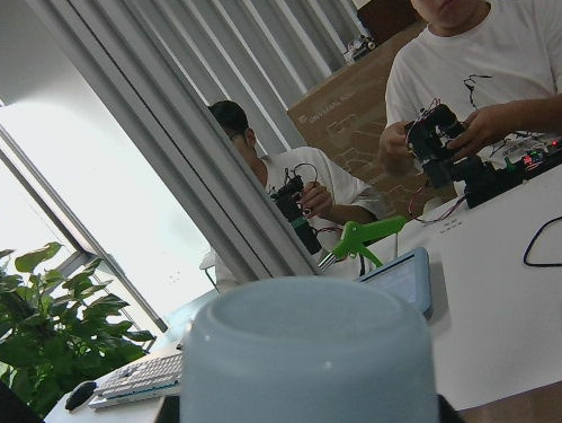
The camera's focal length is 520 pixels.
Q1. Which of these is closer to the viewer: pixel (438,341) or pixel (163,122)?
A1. pixel (163,122)

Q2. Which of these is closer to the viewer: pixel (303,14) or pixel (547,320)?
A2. pixel (547,320)

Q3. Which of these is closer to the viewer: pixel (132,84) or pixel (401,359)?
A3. pixel (401,359)

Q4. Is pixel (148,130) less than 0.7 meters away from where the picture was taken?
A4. yes

